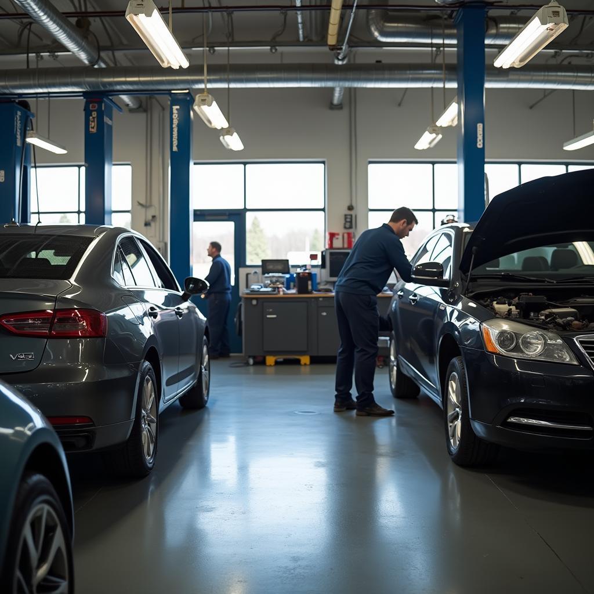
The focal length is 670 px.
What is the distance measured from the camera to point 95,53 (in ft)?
33.3

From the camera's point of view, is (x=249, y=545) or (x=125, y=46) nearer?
(x=249, y=545)

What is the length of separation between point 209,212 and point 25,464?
476 inches

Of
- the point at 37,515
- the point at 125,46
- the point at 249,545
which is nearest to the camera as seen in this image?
the point at 37,515

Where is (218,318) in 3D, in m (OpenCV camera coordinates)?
(-1.30, 0.36, 11.04)

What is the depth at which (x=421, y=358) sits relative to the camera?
16.4ft

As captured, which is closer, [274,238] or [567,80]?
[567,80]

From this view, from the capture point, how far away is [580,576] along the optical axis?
2.44 meters

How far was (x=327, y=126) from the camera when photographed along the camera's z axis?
44.3ft

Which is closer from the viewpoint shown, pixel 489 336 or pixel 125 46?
pixel 489 336

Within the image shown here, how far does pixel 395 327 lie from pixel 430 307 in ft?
4.63

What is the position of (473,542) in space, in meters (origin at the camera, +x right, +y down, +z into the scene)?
(0.74, 1.02, 2.78)

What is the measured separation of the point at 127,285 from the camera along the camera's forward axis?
374 centimetres

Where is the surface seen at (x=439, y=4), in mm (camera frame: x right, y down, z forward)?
(2021, -4145, 9484)

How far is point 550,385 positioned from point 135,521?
80.8 inches

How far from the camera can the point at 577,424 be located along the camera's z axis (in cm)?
322

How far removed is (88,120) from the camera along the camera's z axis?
10.5 m

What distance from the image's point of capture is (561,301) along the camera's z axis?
405 centimetres

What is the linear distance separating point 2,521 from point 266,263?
9.64 m

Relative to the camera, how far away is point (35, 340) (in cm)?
285

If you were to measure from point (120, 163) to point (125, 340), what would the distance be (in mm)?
11433

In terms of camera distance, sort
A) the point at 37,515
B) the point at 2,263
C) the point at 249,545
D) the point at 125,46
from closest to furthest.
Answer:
the point at 37,515, the point at 249,545, the point at 2,263, the point at 125,46

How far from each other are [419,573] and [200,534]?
961 mm
